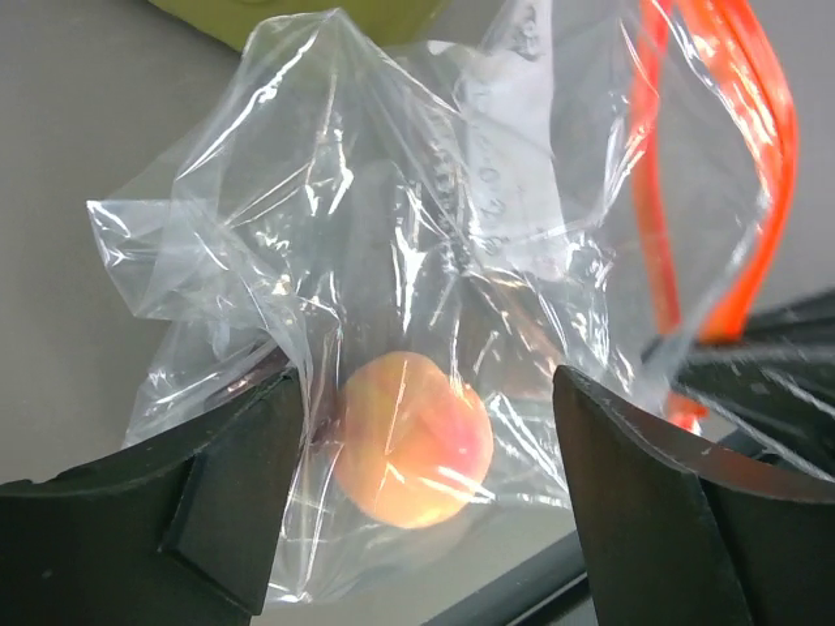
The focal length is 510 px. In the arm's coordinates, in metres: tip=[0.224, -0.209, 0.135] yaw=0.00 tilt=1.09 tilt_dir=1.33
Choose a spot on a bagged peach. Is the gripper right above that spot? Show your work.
Bagged peach: at (411, 437)
Where the gripper would land: (355, 386)
Error right in the image ≈ 0.021 m
Error up in the image ≈ -0.021 m
Image right, in the arm's axes = (cos(yaw), sin(yaw)) = (cos(0.00), sin(0.00)) = (1.000, 0.000)
Image up, in the arm's axes = (-sin(yaw), cos(yaw)) = (0.000, 1.000)
Move = error right × image right + error up × image up = 0.021 × (1.000, 0.000) + (-0.021) × (0.000, 1.000) = (0.021, -0.021) m
Goal = tip + move = (0.224, -0.209) + (0.021, -0.021) = (0.245, -0.230) m
Distance to move = √(0.021² + (-0.021)²) = 0.030 m
Lined up (within 0.02 m)? 0.030 ≥ 0.02, so no
